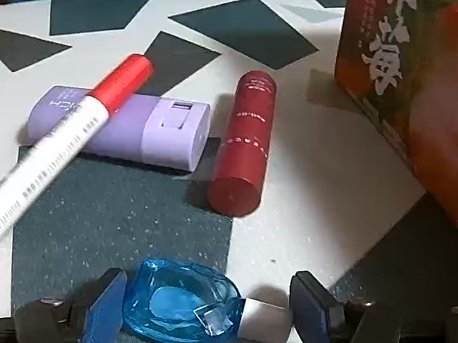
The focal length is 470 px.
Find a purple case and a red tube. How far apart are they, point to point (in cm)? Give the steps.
Purple case: pixel (147, 132), depth: about 21.9 cm
Red tube: pixel (244, 145), depth: about 21.3 cm
Offset in the image plane: about 4.6 cm
Depth offset = 21.9 - 21.3 = 0.6 cm
Straight-line distance = sqrt(offset in the image plane^2 + depth offset^2) = sqrt(4.6^2 + 0.6^2) = 4.6 cm
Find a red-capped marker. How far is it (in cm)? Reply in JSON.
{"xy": [40, 173], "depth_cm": 19.4}
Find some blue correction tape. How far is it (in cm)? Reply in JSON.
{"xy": [181, 304], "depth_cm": 15.5}
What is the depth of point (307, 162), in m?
0.244
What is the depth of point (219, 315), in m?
0.153
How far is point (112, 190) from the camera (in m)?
0.218
